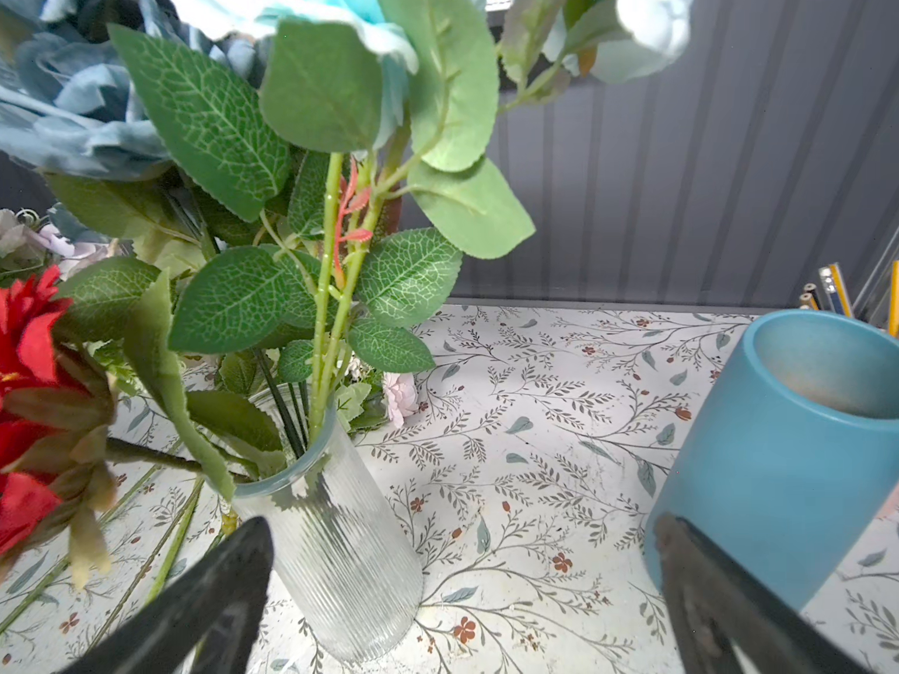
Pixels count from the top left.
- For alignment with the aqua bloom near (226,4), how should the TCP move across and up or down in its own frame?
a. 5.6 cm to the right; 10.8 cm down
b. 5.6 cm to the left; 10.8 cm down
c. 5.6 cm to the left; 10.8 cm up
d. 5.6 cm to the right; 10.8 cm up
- c
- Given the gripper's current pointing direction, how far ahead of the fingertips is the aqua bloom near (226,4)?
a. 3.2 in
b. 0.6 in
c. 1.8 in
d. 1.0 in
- c
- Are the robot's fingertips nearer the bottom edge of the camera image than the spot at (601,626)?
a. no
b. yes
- a
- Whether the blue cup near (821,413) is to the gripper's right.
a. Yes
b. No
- a
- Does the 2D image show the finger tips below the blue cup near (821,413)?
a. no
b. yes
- b
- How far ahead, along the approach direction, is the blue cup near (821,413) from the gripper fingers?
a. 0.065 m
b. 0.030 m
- a
